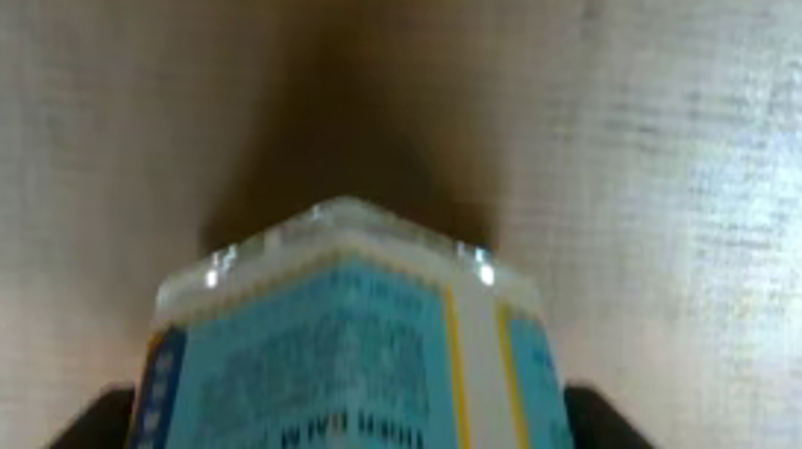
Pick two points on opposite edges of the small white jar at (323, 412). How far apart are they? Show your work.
Actual size ≈ 3.7 cm
Opposite edges: (133, 412), (565, 412)
Apparent size = 565 − 133 = 432 px
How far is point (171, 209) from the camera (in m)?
0.10
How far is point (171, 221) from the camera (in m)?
0.10
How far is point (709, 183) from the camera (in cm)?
9.8
